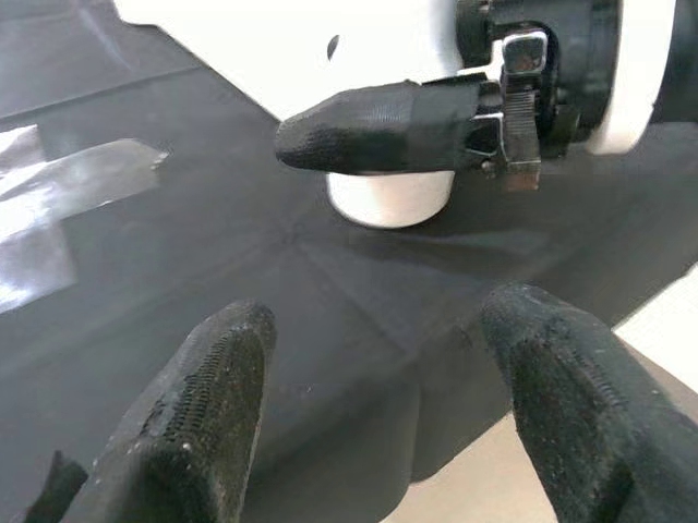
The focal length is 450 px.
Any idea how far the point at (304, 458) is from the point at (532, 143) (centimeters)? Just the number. 12.7
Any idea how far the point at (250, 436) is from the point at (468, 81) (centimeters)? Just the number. 11.9
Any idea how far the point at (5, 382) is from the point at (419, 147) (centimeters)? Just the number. 16.9
